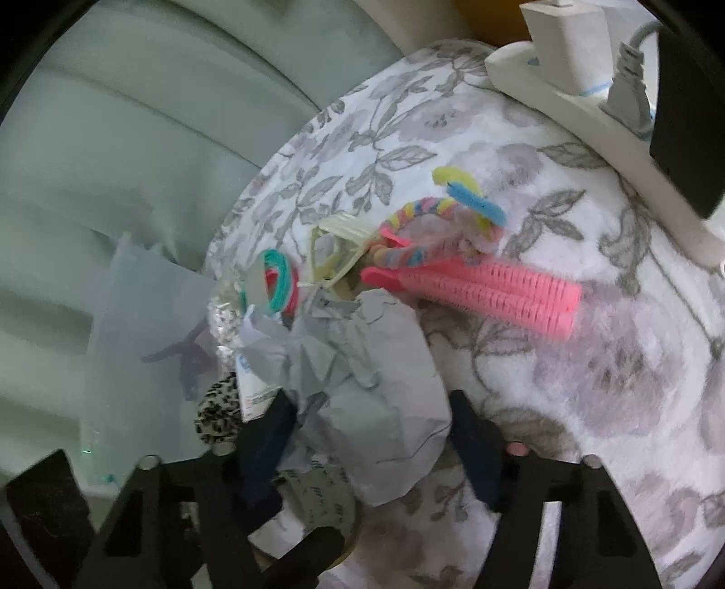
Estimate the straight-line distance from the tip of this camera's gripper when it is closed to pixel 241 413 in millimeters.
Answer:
121

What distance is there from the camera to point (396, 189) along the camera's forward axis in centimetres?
17.7

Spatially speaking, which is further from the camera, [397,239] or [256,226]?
[256,226]

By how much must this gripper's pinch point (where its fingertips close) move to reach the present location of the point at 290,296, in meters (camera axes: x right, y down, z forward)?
(-0.059, -0.054, 0.077)

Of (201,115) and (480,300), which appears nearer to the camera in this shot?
(480,300)

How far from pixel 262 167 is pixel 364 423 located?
36.9 cm

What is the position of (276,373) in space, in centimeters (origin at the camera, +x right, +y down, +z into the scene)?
(-3.5, 2.1, 10.4)

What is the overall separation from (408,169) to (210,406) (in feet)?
0.72

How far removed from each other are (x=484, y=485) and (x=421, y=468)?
3.3cm

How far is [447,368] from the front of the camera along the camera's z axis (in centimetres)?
12.6

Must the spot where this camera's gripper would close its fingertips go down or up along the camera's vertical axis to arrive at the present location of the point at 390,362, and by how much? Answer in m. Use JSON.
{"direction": "up", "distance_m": 0.022}

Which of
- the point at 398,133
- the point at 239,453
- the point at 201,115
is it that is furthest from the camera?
the point at 201,115

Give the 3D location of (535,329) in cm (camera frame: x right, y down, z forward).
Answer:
(6.4, 0.4, 9.1)

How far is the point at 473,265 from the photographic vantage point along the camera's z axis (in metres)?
0.10

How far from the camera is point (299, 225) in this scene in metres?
0.25

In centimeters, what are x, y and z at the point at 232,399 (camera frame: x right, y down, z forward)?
(-10.1, 6.1, 18.7)

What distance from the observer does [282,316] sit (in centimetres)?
20.2

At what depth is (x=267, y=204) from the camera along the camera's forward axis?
315mm

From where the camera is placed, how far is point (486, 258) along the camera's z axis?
96 millimetres

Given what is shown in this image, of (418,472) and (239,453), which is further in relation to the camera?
(418,472)

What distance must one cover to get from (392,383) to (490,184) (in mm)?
121

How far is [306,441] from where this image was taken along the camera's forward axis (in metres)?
0.10

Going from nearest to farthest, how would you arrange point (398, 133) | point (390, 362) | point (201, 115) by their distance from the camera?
1. point (390, 362)
2. point (398, 133)
3. point (201, 115)

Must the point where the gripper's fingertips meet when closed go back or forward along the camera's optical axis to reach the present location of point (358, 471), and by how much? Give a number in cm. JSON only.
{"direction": "back", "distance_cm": 3.3}

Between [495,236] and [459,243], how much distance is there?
0.052 feet

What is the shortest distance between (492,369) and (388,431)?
5.6cm

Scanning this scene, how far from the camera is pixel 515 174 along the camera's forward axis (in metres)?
0.12
